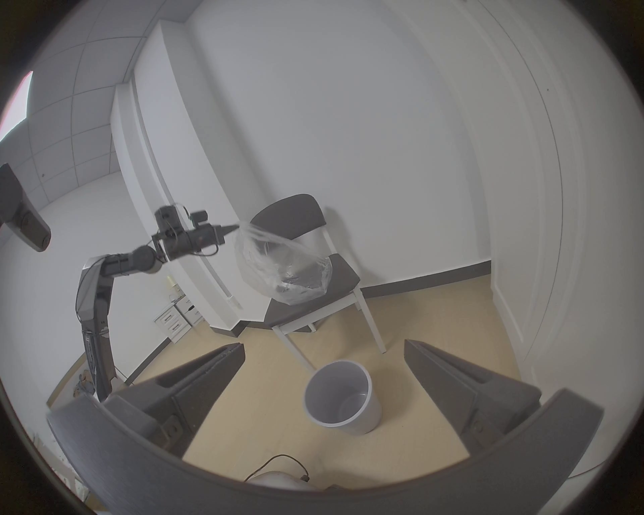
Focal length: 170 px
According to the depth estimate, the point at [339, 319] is 1.087 m from the camera.
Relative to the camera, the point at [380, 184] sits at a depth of 0.787 m.
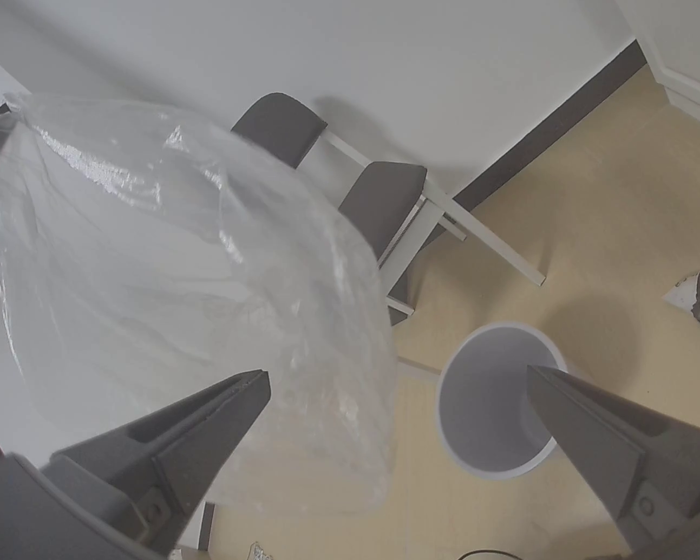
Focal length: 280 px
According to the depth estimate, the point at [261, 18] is 0.551 m from the camera.
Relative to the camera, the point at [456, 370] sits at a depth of 0.462 m.
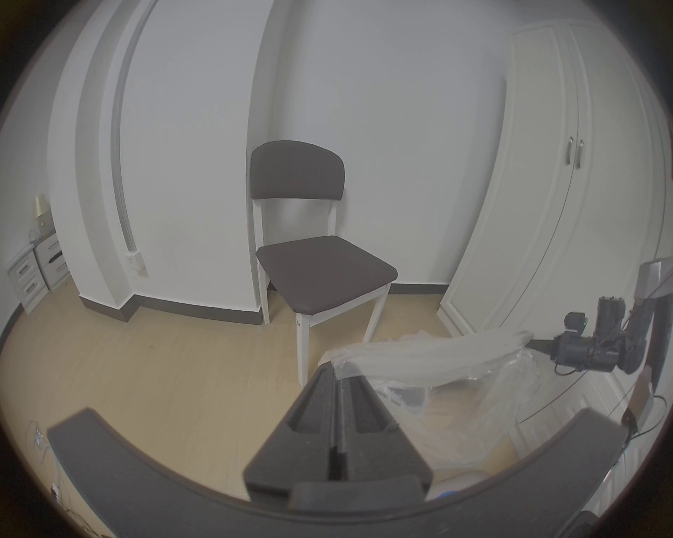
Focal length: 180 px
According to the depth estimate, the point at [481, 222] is 0.743 m from the camera.
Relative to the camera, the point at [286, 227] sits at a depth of 0.900 m.
